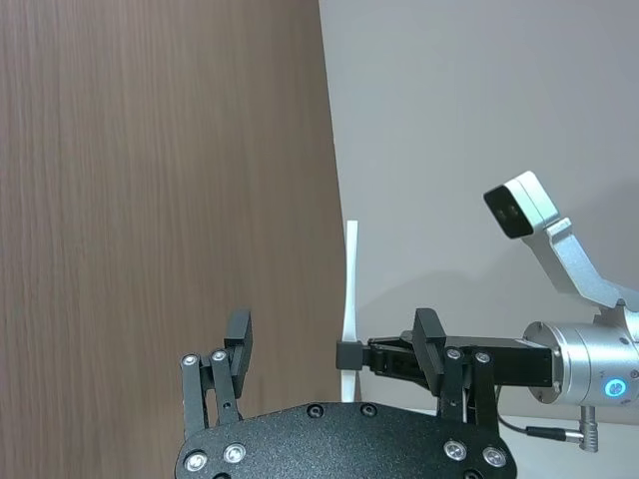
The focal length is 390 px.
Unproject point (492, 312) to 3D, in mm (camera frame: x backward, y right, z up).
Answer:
(-705, 314, -129)

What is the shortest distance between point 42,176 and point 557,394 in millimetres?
407

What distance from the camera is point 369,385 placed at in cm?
86.2

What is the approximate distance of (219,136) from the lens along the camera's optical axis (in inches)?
20.03

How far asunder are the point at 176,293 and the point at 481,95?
613mm

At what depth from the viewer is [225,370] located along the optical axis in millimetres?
160

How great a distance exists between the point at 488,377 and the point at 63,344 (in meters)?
0.306

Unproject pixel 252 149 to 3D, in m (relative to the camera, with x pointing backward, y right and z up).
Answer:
(-0.577, -0.097, 0.135)

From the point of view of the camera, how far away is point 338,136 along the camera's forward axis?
0.850 meters

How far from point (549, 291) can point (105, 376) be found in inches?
25.96

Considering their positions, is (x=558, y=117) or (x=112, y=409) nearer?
(x=112, y=409)

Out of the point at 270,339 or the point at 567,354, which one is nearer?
the point at 567,354

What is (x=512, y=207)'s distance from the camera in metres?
0.278

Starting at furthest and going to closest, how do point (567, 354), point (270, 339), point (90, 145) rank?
1. point (270, 339)
2. point (90, 145)
3. point (567, 354)

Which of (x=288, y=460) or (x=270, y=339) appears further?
(x=270, y=339)

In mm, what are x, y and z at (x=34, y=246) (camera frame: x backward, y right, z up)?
(-289, -211, -4)

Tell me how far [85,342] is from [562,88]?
0.745 meters

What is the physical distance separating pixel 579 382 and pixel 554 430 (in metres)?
0.052

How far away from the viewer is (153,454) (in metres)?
0.366

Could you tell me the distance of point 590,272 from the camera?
275mm

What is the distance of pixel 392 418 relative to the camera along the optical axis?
4.92 inches

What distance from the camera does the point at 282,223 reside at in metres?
0.630

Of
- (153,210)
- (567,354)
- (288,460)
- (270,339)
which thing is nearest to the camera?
(288,460)
